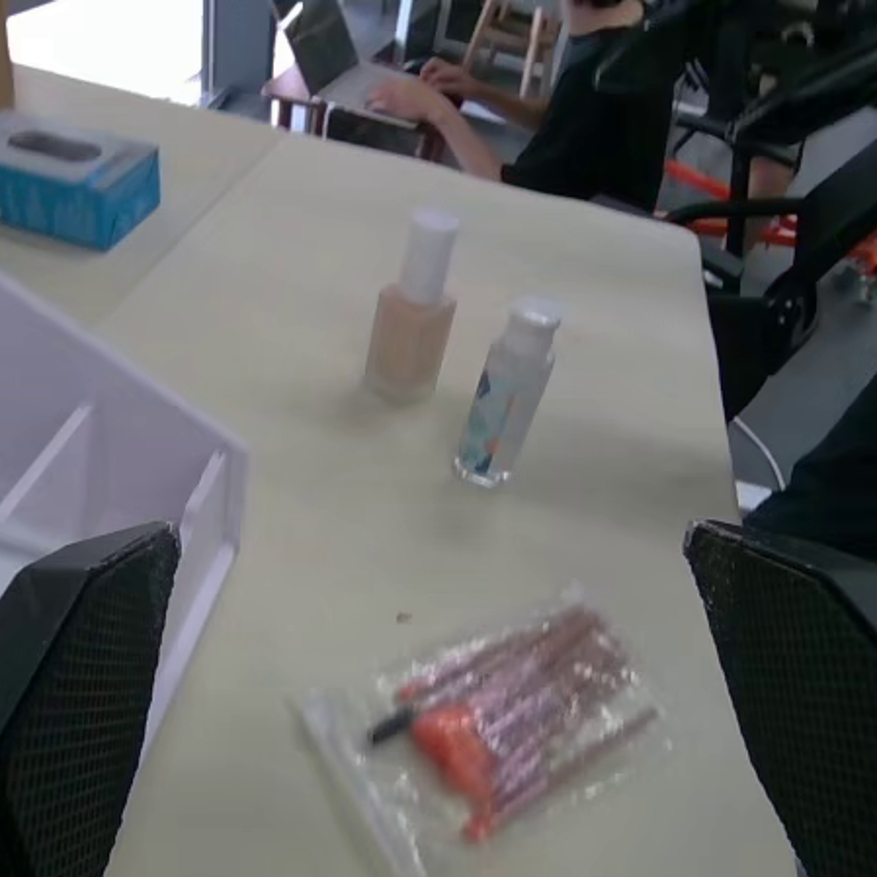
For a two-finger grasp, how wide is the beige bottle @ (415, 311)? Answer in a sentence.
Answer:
My estimate is 41 mm.
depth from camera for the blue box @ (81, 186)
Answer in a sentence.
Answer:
The blue box @ (81, 186) sits about 490 mm away.
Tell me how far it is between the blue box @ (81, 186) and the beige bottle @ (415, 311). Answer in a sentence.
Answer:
They're about 240 mm apart.
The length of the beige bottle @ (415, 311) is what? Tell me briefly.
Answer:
close to 108 mm
